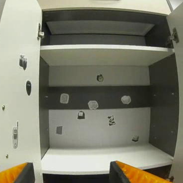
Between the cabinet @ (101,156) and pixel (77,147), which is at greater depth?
pixel (77,147)

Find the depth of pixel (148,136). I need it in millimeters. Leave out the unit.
742

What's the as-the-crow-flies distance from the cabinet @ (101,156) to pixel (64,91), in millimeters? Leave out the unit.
367

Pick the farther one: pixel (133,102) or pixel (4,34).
pixel (133,102)

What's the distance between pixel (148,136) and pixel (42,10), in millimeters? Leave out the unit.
794

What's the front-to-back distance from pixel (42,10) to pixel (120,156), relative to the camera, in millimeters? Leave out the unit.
78

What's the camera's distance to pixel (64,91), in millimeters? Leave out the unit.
726

